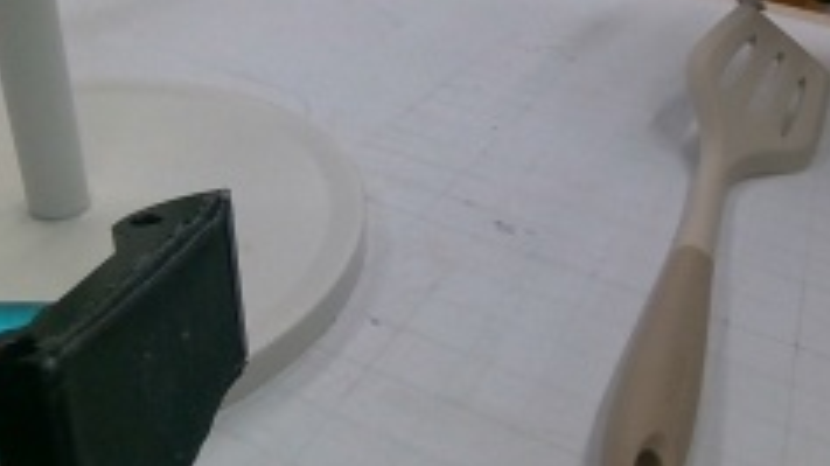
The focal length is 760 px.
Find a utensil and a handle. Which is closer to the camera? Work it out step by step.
Utensil: at (758, 82), depth ≈ 38.1 cm
Handle: at (660, 373), depth ≈ 21.2 cm
Compare the depths: 21.2 < 38.1
Answer: handle
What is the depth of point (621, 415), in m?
0.198
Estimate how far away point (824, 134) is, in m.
0.404
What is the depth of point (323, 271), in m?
0.244
